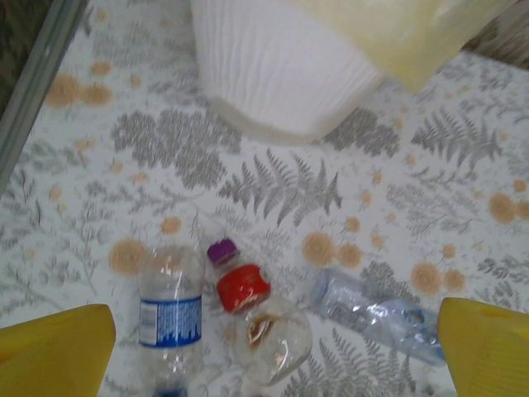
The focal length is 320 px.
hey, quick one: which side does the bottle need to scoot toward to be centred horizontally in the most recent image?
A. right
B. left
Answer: A
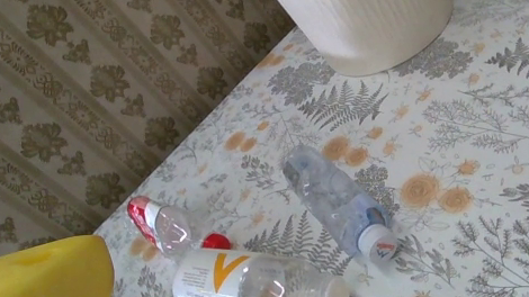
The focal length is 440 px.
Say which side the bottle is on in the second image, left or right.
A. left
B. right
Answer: B
